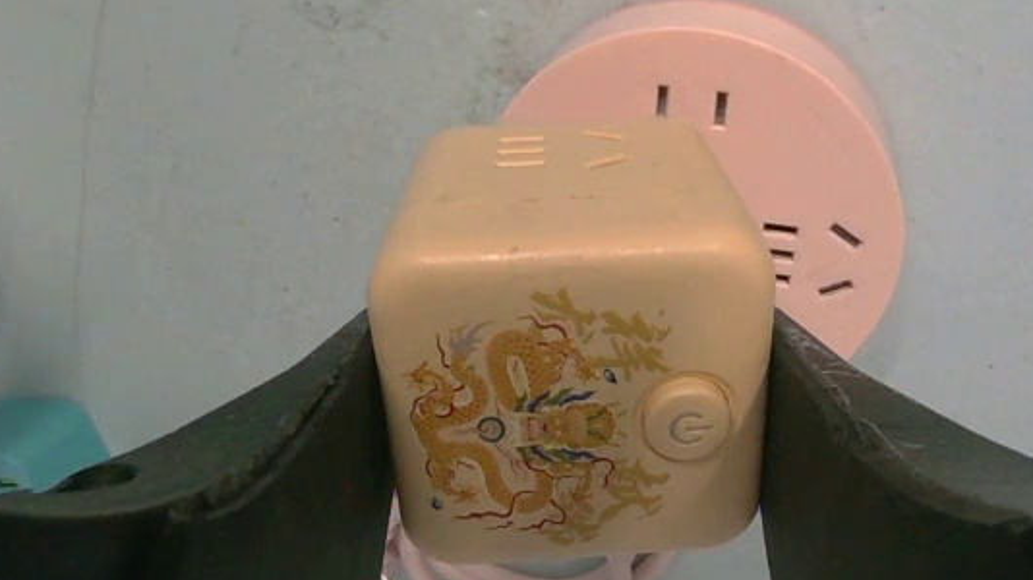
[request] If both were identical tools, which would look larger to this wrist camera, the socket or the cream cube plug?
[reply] The cream cube plug
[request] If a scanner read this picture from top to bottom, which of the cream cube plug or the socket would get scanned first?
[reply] The socket
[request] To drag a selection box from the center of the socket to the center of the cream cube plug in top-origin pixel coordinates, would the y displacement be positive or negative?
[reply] Positive
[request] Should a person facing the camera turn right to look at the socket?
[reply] No
